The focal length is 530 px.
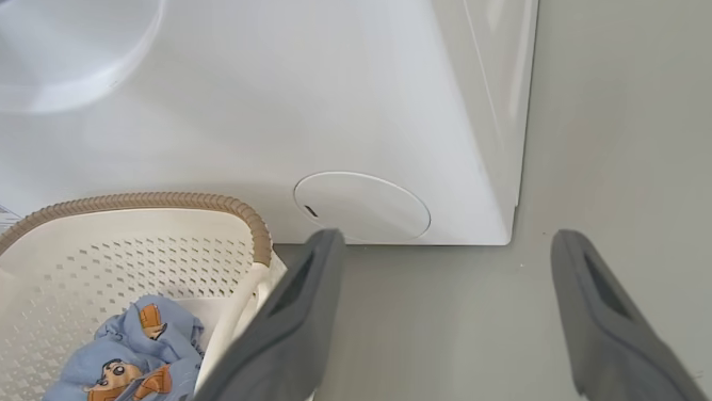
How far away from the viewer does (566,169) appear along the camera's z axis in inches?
17.34

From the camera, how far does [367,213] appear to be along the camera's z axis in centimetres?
42.0

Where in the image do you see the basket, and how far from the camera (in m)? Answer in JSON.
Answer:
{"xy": [123, 201], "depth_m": 0.446}

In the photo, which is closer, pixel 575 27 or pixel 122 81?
pixel 122 81

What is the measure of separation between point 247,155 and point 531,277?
23.4 centimetres

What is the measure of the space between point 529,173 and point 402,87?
0.716 ft

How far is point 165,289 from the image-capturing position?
0.530m

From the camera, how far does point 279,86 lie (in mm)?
306

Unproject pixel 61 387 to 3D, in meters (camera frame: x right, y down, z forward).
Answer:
(-0.221, 0.141, 0.436)

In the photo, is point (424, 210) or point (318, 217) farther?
point (318, 217)

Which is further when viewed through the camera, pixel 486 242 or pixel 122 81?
pixel 486 242

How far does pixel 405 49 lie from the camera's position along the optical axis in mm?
255

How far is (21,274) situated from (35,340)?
5.9cm

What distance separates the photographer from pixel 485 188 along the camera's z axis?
0.349 meters

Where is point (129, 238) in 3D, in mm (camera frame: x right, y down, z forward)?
(-191, 31, 479)

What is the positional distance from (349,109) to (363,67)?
0.039 metres

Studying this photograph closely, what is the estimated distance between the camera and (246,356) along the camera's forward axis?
0.075 metres

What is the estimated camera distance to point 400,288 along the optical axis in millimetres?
450
